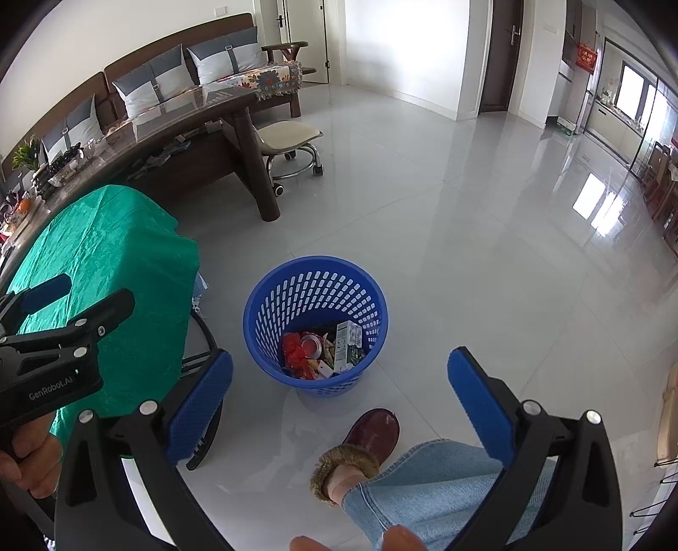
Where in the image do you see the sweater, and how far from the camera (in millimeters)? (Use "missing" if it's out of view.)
missing
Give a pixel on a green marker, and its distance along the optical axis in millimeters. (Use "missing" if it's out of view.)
missing
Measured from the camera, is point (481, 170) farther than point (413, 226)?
Yep
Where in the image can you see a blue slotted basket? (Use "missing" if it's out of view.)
(315, 292)
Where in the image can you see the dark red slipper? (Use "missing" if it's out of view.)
(364, 444)
